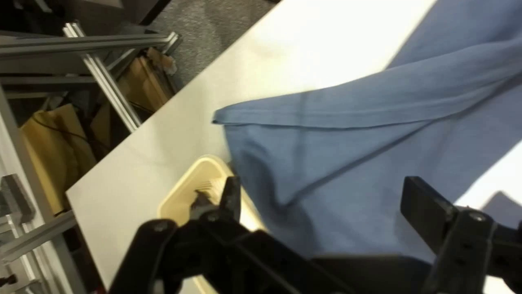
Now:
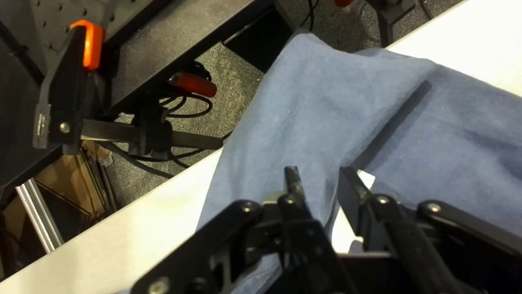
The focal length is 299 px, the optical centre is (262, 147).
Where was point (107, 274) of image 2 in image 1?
[234, 98]
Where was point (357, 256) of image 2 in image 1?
on the gripper
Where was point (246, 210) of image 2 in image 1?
on the gripper
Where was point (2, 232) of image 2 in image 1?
[93, 141]
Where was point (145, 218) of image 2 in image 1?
[268, 37]
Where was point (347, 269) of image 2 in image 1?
on the gripper
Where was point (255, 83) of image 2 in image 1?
out of view
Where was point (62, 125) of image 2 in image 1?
out of view
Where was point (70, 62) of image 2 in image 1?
out of view
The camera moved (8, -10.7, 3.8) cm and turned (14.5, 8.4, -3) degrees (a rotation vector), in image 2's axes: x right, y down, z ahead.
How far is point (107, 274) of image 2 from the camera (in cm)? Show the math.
Same point in image 1: (234, 98)
Lens distortion: small
Corrected for the turn = (234, 98) rotated by (-14.5, -8.4, 3) degrees = (190, 171)
Disparity in y = 171 - 274 = -103 px
Pixels from centre = 171 - 147 = 24 px
Depth = (focal length * move down - pixels from centre * move ahead) / disparity = (299 * (-10.7) - 24 * 3.8) / (-103) = (-3199.3 - 91.2) / (-103) = -3290.5 / (-103) = 31.9 cm
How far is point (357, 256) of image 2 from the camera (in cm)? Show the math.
Same point in image 1: it moves with the camera, so can't triangulate
Depth by eye: about 9.6 cm
